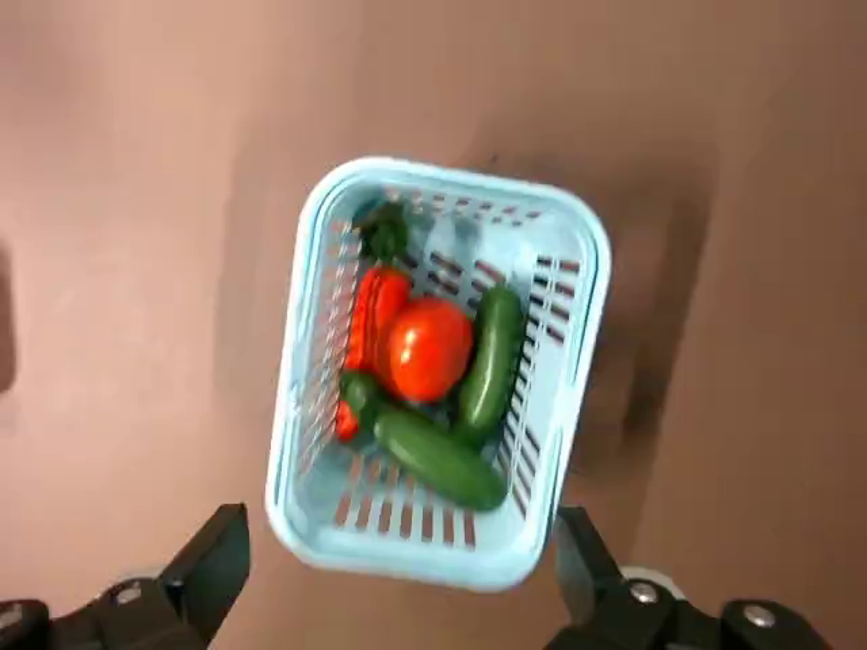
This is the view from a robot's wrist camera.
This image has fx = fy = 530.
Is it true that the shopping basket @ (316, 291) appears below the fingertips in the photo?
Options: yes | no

no

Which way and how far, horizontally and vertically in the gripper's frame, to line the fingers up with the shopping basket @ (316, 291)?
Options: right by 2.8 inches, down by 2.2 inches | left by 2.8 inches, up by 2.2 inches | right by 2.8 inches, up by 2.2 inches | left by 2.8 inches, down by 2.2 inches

left by 2.8 inches, up by 2.2 inches

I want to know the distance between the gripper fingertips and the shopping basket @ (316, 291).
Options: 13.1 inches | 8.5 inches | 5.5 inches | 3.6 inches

8.5 inches

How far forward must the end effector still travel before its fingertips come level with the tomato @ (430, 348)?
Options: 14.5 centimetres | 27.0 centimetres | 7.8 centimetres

27.0 centimetres

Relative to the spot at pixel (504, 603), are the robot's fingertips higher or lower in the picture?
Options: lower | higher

higher

